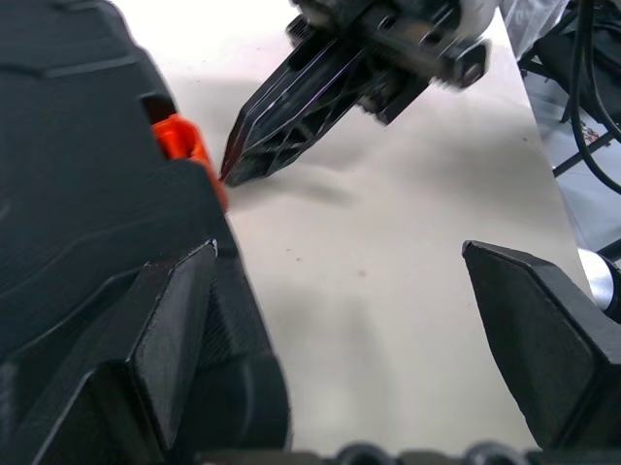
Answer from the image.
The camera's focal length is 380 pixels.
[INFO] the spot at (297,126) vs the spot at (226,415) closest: spot at (226,415)
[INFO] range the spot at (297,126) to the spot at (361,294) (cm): 7
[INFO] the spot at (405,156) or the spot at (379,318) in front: spot at (379,318)
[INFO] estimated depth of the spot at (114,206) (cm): 10
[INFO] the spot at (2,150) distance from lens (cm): 11
